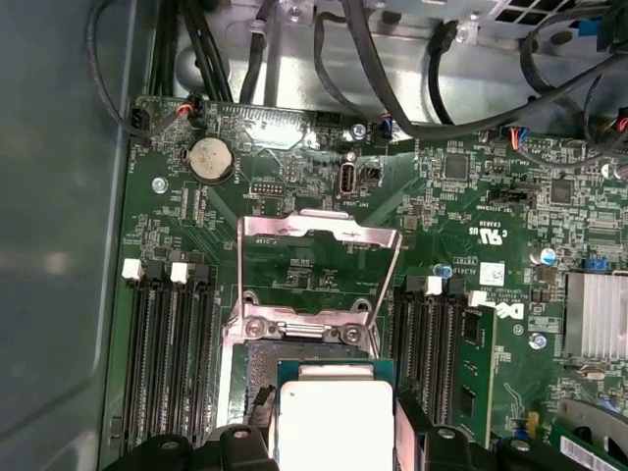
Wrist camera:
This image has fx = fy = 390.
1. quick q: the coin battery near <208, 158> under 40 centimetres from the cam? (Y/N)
Y
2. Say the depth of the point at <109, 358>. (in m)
0.182 metres
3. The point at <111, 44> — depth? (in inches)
6.5 inches
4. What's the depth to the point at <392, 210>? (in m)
0.197 metres
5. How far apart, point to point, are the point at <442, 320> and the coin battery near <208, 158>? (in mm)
138 millimetres
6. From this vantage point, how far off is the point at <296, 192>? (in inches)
7.6 inches
